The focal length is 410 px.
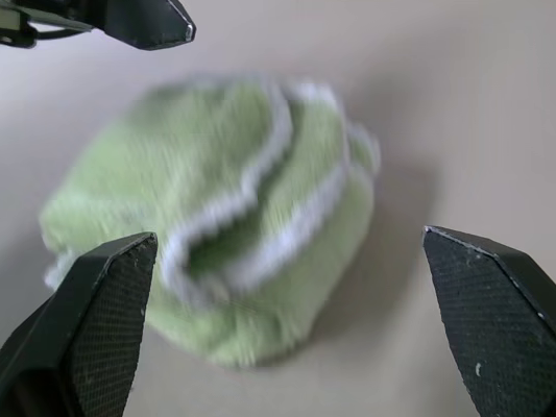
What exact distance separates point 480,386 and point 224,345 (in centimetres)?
9.5

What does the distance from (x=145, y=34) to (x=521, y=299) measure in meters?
0.165

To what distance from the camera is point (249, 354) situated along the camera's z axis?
0.152 meters

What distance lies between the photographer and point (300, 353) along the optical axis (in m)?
0.166

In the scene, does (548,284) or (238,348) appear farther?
(238,348)

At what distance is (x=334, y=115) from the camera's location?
17.1 cm

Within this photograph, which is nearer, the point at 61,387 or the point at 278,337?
the point at 61,387

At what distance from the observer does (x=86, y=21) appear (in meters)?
0.184

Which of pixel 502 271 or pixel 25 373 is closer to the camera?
pixel 25 373

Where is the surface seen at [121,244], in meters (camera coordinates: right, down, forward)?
(-0.034, 0.008, 0.087)

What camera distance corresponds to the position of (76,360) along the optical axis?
5.8 centimetres

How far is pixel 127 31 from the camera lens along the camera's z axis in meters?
0.176

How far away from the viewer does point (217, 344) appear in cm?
15.3

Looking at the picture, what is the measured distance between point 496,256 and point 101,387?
7.3 centimetres

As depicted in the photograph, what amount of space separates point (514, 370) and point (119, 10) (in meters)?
0.188

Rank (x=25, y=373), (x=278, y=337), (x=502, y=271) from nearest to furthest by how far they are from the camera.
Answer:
(x=25, y=373) → (x=502, y=271) → (x=278, y=337)

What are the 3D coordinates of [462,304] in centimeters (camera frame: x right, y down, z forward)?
(3.8, 2.0, 8.7)

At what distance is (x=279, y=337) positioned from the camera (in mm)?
151

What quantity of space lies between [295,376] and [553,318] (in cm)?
11.4

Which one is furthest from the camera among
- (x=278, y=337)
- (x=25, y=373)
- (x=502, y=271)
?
(x=278, y=337)

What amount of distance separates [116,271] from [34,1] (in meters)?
0.158

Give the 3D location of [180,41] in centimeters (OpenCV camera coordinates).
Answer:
(-3.9, -6.7, 16.3)

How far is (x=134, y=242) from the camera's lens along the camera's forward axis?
0.089 meters
